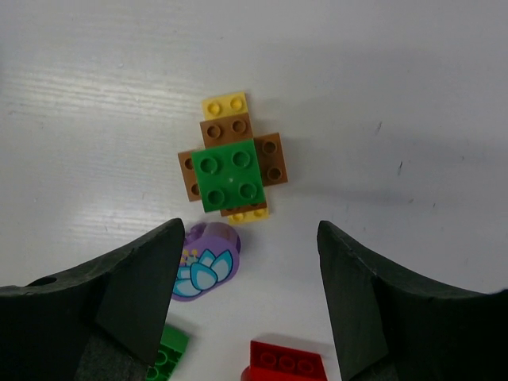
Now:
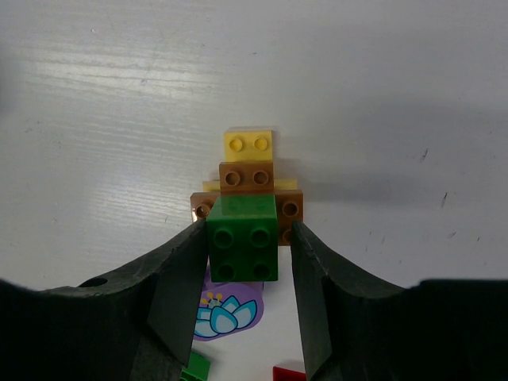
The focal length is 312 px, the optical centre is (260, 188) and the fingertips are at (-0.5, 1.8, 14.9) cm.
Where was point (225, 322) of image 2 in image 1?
[205, 277]
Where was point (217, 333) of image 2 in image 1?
[199, 291]
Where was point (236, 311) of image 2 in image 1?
[213, 264]
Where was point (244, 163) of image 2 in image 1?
[223, 118]
